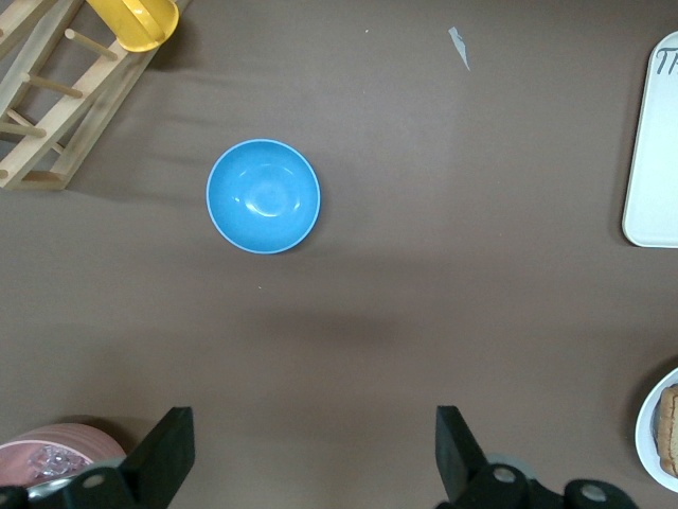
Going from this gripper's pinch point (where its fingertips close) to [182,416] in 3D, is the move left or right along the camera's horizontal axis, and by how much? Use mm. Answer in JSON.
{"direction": "left", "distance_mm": 45}

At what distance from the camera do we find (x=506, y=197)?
21.06 inches

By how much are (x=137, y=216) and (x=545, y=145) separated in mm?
538

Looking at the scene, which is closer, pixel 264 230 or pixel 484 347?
pixel 264 230

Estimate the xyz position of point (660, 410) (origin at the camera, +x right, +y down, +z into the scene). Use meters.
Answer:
(0.446, 0.212, 0.570)

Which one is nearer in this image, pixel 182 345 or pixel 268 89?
pixel 268 89

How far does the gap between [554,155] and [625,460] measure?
46.8 cm

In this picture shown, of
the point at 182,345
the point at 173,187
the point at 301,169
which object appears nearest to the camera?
the point at 301,169

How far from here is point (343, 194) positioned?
1.749 ft

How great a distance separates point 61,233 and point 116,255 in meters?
0.075

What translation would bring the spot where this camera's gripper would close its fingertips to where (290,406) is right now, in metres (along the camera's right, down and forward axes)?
(-0.064, 0.150, 0.424)

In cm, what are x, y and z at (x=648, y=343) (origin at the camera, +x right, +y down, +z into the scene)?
(43.3, 11.8, 57.5)

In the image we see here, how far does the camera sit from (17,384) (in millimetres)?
581

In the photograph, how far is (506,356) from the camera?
0.576 metres

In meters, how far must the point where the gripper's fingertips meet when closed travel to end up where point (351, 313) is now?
0.400

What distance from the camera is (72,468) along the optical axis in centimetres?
57.0

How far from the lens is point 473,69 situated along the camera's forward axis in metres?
0.505

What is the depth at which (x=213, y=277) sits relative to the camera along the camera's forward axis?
55.3cm

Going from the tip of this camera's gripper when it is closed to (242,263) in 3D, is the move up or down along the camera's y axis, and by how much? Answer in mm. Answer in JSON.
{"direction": "up", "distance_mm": 57}

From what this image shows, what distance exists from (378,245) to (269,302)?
6.58 inches

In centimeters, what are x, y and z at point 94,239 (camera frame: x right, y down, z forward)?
(-33.0, -2.7, 54.3)

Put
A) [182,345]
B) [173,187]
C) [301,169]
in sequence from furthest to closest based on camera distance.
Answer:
[182,345] → [173,187] → [301,169]

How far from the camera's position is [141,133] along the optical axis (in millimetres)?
518

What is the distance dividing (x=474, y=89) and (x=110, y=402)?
65.6 cm

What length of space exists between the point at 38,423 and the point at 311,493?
0.414m

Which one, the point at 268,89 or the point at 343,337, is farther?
the point at 343,337

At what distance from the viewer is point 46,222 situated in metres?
0.538
